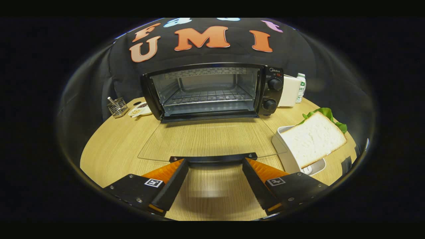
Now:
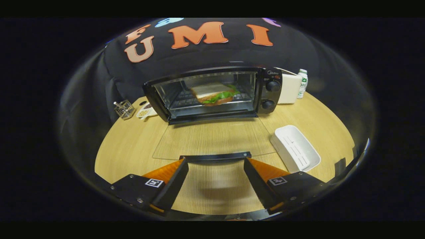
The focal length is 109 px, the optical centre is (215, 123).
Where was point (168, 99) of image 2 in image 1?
[163, 95]
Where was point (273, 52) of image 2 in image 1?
[272, 58]
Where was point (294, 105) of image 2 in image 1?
[293, 109]
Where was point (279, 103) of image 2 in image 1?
[279, 106]
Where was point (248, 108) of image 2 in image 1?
[249, 108]
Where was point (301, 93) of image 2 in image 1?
[299, 97]
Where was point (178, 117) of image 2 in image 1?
[172, 115]
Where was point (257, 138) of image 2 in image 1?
[257, 140]
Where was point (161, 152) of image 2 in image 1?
[149, 152]
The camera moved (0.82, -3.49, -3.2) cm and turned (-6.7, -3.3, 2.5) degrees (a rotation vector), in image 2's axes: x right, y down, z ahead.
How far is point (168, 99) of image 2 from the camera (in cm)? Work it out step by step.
Match in image 1: (163, 95)
Lens distortion: too large to triangulate
Depth ≈ 31.4 cm
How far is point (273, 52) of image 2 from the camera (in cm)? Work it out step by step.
Match in image 1: (272, 58)
Lens distortion: too large to triangulate
Depth ≈ 45.8 cm
